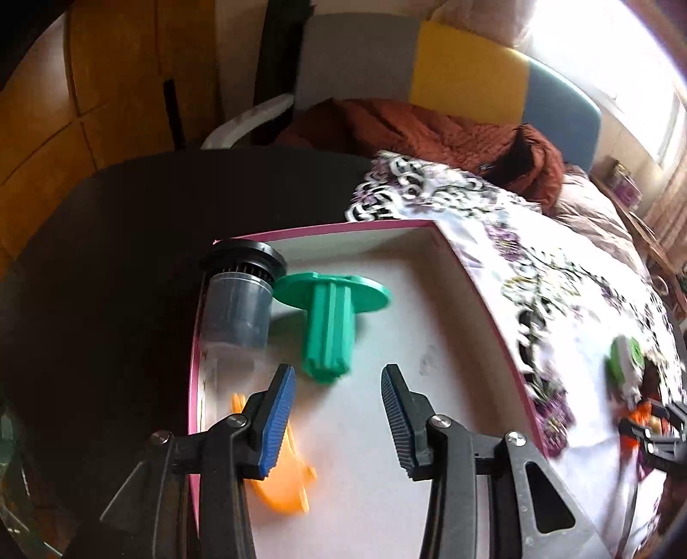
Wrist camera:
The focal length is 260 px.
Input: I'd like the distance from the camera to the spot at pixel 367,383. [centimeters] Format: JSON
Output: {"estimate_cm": 15.7}
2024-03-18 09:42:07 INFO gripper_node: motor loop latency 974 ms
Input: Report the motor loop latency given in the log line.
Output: 974 ms
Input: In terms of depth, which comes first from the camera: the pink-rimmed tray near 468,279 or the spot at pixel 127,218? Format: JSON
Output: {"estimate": "pink-rimmed tray near 468,279"}
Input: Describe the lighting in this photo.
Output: Bright daylight comes from a window at the upper right, while the left side is quite dark.
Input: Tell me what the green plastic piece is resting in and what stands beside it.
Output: It is in the pink-rimmed tray, next to a grey see-through container with a black top.
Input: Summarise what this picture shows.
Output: Black gripper jaws reach over a tray holding a green plastic piece, a grey container with a black lid and an orange item, on a dark table with a floral cloth beside it and a colourful seat behind.
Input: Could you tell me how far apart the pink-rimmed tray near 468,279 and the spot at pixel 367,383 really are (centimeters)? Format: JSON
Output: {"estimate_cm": 10.2}
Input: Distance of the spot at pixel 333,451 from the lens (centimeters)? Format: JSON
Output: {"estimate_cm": 13.2}
